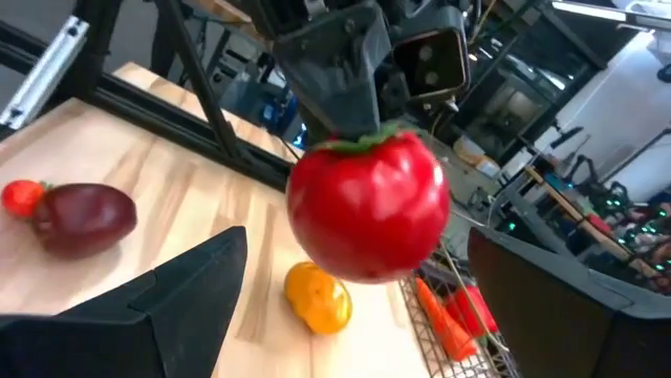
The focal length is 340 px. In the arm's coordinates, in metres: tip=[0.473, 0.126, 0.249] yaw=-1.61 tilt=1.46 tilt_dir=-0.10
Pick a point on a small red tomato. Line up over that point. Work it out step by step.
Small red tomato: at (24, 192)
Going straight down, the gripper lands: below the image
Gap right in the image ≈ -0.202 m
Gap up in the image ≈ 0.170 m
Image right, in the arm's axes = (cos(yaw), sin(yaw)) = (cos(-1.61), sin(-1.61)) = (-0.039, -0.999)
Image up, in the arm's axes = (-sin(yaw), cos(yaw)) = (0.999, -0.039)
Move = gap right × image right + gap up × image up = -0.202 × (-0.039, -0.999) + 0.170 × (0.999, -0.039) = (0.178, 0.195) m
Goal = tip + move = (0.473, 0.126) + (0.178, 0.195) = (0.651, 0.321) m
Distance to move = √(0.178² + 0.195²) = 0.264 m
Lined up before moving (within 0.02 m)? 0.264 ≥ 0.02, so no
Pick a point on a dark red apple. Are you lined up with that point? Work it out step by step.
Dark red apple: at (85, 216)
Going straight down, the gripper lands: below the image
Gap right in the image ≈ -0.143 m
Gap up in the image ≈ 0.152 m
Image right, in the arm's axes = (cos(yaw), sin(yaw)) = (cos(-1.61), sin(-1.61)) = (-0.039, -0.999)
Image up, in the arm's axes = (-sin(yaw), cos(yaw)) = (0.999, -0.039)
Move = gap right × image right + gap up × image up = -0.143 × (-0.039, -0.999) + 0.152 × (0.999, -0.039) = (0.157, 0.137) m
Goal = tip + move = (0.473, 0.126) + (0.157, 0.137) = (0.630, 0.263) m
Distance to move = √(0.157² + 0.137²) = 0.208 m
Lined up (within 0.02 m)? 0.208 ≥ 0.02, so no
